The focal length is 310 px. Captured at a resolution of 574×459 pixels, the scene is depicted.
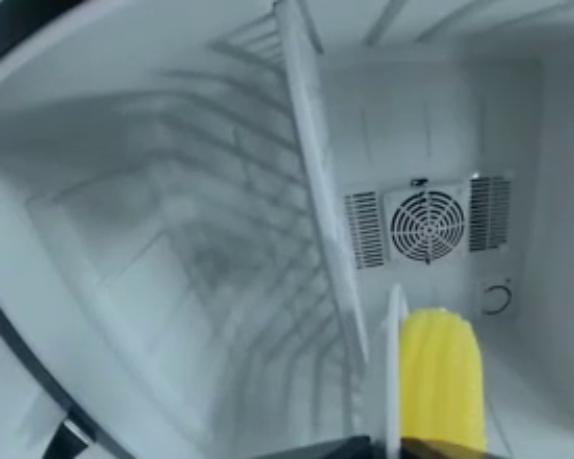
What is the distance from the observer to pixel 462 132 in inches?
10.68

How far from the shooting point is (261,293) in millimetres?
377

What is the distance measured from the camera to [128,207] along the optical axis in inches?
10.53

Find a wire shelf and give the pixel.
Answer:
(314, 201)

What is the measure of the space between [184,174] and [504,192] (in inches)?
12.93

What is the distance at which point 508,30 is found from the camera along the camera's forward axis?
0.524 ft

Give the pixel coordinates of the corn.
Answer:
(441,374)

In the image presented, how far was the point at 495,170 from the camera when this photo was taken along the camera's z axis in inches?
10.89

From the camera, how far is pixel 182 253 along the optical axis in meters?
0.33

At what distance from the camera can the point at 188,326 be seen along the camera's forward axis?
1.028 feet

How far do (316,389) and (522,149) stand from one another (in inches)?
14.40

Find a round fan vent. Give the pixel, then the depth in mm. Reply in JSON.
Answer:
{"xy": [428, 226], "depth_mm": 307}

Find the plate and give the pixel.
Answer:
(389, 441)

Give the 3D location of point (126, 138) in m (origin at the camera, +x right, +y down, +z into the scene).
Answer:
(-0.135, -0.076, 0.269)

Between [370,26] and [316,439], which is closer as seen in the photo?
[370,26]

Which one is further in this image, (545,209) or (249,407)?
(249,407)

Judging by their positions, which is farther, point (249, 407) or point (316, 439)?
point (249, 407)

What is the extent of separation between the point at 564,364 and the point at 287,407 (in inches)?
13.08

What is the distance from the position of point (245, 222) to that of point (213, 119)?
0.10 metres

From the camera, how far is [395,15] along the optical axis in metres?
0.14

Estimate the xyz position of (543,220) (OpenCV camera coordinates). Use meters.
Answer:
(0.271, -0.021, 0.266)
